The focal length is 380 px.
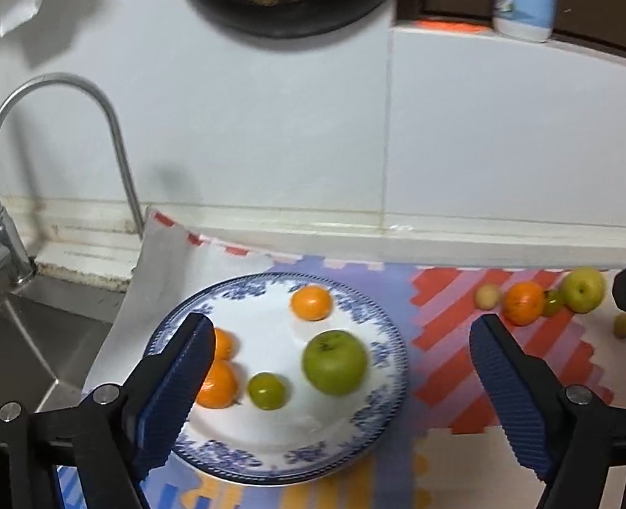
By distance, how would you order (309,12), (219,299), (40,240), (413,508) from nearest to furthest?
1. (413,508)
2. (309,12)
3. (219,299)
4. (40,240)

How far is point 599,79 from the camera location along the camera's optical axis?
251 mm

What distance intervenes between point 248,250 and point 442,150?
0.223 m

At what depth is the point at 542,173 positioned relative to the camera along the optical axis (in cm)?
32.1

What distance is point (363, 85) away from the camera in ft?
1.005

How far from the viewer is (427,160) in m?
0.338

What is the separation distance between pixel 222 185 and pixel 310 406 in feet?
0.799

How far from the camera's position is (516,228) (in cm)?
36.1

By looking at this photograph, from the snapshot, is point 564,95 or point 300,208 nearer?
point 564,95

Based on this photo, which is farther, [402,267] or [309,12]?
[402,267]

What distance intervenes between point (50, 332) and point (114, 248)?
0.477 feet

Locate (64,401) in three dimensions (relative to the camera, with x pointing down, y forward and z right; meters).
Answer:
(0.148, 0.289, -0.242)

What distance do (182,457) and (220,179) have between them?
274mm

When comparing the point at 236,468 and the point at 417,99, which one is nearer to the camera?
the point at 236,468

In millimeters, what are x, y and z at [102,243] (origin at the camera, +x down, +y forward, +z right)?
(-8, 453, -284)

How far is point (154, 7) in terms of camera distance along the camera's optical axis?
0.938ft

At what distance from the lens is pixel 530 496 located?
187 mm

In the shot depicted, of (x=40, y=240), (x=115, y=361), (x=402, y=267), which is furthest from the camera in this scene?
(x=40, y=240)

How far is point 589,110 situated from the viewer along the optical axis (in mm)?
272

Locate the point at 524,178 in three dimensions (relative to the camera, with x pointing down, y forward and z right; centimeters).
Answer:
(-7.2, 32.9, 21.0)

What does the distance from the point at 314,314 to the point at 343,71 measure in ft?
0.705

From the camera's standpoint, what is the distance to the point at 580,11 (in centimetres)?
26.5

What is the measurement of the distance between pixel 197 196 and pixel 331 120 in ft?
0.573
